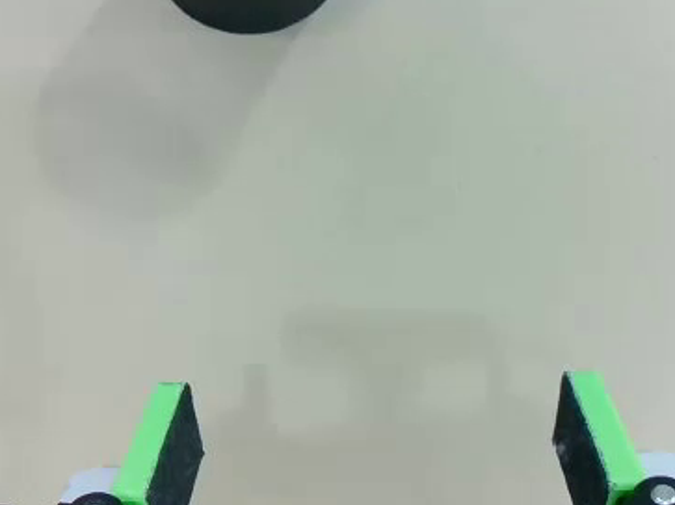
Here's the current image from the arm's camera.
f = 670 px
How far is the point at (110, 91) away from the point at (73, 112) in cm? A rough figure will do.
A straight line from the point at (110, 91) to the point at (73, 112) would be 2 cm long.

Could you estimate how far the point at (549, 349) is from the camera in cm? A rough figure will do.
The estimated depth of the point at (549, 349) from the camera is 28 cm.

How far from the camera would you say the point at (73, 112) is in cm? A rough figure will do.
The distance from the camera to the point at (73, 112) comes out to 26 cm.

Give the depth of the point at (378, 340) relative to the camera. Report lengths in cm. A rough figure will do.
The point at (378, 340) has a depth from the camera of 27 cm.

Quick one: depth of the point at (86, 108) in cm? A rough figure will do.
Judging by eye, the point at (86, 108) is 26 cm from the camera.

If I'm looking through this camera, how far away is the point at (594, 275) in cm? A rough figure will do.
The point at (594, 275) sits 28 cm from the camera.

